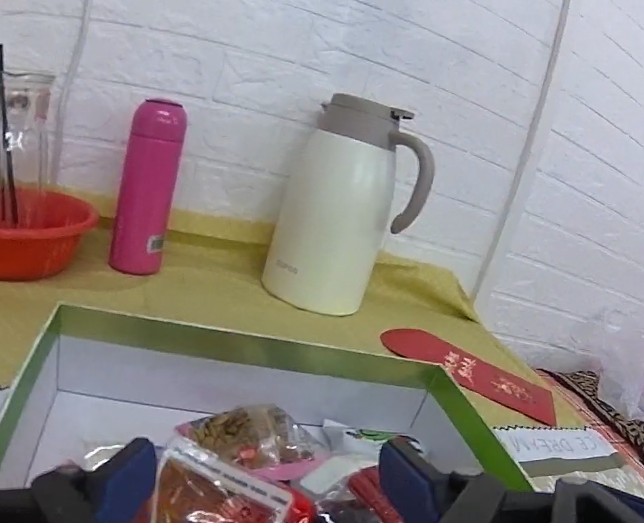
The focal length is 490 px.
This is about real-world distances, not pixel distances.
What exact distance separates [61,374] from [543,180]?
0.76 m

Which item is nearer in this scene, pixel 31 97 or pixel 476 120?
pixel 31 97

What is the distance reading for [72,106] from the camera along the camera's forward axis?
0.52m

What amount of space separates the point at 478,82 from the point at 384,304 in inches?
14.31

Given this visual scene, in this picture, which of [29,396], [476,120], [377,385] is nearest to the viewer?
[29,396]

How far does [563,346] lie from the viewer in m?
0.93

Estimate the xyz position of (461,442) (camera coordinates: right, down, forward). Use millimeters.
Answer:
(98, 120, 308)

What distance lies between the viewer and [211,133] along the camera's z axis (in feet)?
1.94

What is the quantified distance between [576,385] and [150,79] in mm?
884

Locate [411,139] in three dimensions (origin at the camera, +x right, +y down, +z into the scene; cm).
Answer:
(10.2, -13.9, 53.7)

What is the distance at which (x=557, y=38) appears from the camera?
0.69 meters

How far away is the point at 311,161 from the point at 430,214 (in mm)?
246

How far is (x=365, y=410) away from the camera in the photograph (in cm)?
35.2

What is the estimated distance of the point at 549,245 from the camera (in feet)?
2.69

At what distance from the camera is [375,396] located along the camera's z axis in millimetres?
350

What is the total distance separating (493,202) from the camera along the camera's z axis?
0.76m

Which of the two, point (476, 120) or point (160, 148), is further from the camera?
point (476, 120)

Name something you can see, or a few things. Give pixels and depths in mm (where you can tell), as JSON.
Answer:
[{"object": "red bowl", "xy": [18, 234], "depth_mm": 381}, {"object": "green box", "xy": [28, 373], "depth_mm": 210}, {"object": "glass carafe", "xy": [11, 142]}, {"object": "cream jug", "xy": [340, 207], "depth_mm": 554}, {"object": "pink bottle", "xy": [148, 188], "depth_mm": 507}]
